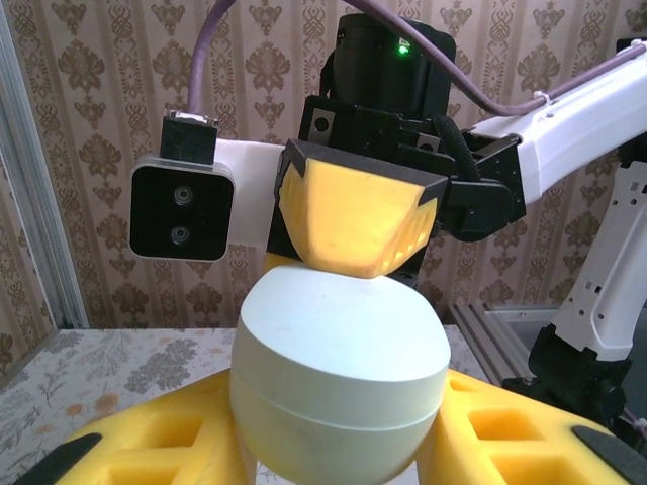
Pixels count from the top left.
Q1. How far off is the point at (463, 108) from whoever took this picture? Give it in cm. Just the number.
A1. 63.4

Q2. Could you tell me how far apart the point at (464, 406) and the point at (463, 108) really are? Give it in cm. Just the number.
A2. 64.7

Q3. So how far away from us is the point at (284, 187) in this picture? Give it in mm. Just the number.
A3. 140

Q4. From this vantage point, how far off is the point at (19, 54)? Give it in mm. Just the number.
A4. 584

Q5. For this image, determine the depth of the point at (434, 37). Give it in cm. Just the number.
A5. 21.8

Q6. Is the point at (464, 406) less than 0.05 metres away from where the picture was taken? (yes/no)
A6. No

